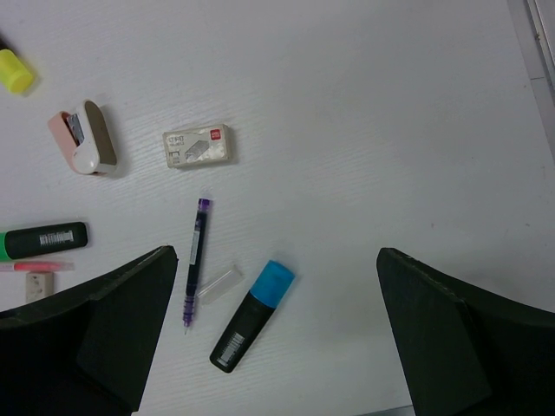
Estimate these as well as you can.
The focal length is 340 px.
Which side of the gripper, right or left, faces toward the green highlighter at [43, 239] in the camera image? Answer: left
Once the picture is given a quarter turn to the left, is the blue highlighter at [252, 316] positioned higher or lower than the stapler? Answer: higher
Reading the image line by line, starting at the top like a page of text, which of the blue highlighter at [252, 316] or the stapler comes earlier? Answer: the stapler
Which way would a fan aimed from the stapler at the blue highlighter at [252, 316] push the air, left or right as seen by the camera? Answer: right
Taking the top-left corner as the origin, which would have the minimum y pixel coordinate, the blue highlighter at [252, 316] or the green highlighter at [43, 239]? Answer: the green highlighter
